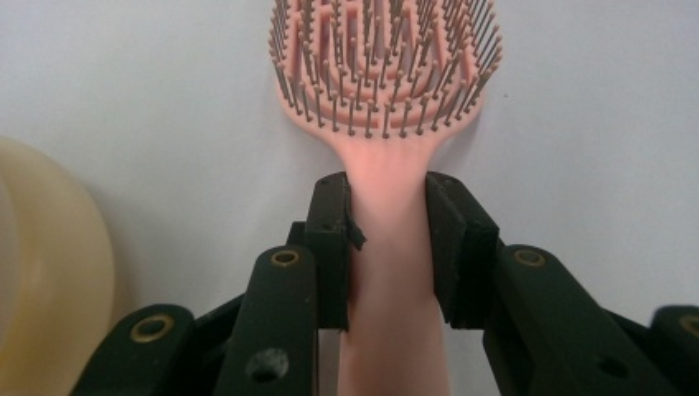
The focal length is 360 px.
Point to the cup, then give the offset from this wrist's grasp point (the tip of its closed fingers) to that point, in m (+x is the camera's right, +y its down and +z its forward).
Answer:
(42, 273), offset (-0.083, 0.016, -0.027)

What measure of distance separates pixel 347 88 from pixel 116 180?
9.2cm

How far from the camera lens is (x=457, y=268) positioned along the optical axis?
71 mm

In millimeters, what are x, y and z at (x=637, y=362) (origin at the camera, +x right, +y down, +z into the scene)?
(37, 21, 45)

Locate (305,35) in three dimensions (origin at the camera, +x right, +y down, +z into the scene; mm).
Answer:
(-13, -46, 102)

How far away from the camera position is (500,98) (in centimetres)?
13.3

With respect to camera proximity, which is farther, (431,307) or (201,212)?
(201,212)

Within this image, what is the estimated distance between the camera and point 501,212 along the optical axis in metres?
0.12

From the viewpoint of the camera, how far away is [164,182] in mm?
126

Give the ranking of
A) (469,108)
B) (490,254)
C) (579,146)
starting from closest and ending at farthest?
(490,254) < (469,108) < (579,146)

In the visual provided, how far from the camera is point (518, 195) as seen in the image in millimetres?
123

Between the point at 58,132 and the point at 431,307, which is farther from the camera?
the point at 58,132

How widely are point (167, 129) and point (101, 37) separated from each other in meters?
0.05

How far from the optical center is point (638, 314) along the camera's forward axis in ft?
0.37

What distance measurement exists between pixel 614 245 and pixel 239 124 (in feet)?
0.45

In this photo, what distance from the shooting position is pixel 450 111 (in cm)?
9.9

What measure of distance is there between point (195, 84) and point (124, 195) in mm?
48

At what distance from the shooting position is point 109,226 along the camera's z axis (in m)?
0.12
